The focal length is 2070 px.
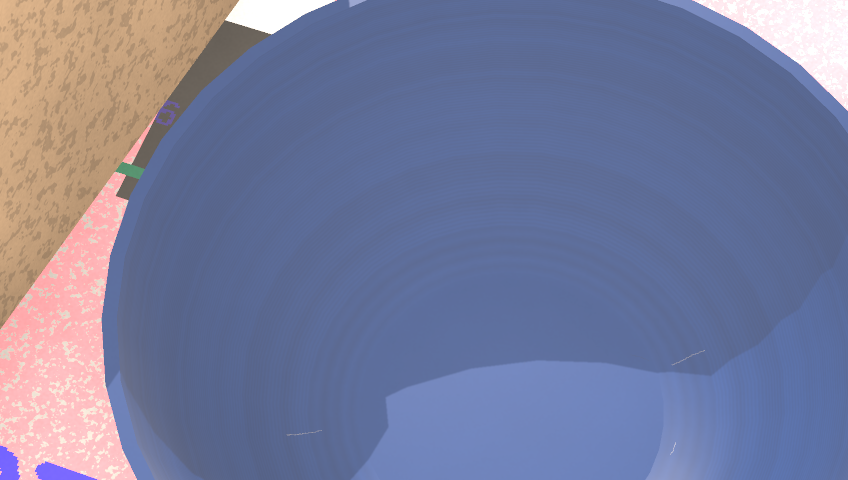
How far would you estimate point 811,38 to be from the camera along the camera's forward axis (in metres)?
0.50

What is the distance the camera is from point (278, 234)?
453 mm

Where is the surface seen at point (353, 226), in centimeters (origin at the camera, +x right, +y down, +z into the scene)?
(-1.6, -0.3, 46.3)

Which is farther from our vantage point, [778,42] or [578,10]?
[778,42]

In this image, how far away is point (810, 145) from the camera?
1.427ft

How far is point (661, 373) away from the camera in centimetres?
45.4

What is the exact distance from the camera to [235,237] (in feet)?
1.46

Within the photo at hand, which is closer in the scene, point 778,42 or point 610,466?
point 610,466

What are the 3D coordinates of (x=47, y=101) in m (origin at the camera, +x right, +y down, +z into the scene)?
(-0.080, -0.029, 0.438)

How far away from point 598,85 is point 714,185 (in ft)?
0.11

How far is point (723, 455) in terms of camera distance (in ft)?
1.45

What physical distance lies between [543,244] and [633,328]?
2.8cm

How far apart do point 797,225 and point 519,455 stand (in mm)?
77

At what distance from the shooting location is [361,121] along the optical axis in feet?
1.50

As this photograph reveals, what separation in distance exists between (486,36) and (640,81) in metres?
0.04

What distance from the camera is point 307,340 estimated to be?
45.5 centimetres

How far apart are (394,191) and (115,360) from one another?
0.09 meters

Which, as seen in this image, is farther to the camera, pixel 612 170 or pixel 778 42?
pixel 778 42

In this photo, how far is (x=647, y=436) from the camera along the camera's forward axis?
447mm

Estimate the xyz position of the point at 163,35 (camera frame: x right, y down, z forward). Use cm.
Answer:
(-6.0, -4.7, 47.7)
